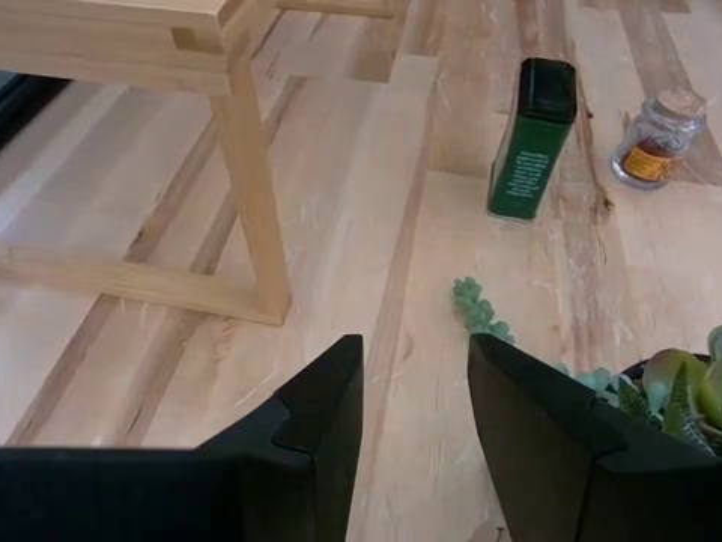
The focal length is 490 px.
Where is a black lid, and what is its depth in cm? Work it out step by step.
Pixel: (546, 76)
Endpoints: (519, 87), (575, 93)
Span in pixels = √((575 - 519)² + (93 - 87)²) = 56 px
True span ≈ 3.1 cm
Depth = focal length × true span / span in pixels = 490 × 3.1 / 56 = 27.1 cm
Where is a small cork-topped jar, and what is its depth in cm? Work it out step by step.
Pixel: (664, 130)
Endpoints: (634, 119), (683, 154)
Span in pixels = √((683 - 634)² + (154 - 119)²) = 60 px
True span ≈ 3.9 cm
Depth = focal length × true span / span in pixels = 490 × 3.9 / 60 = 31.9 cm
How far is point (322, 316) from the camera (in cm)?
28.1
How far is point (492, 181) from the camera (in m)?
0.33
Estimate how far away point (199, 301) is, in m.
0.28
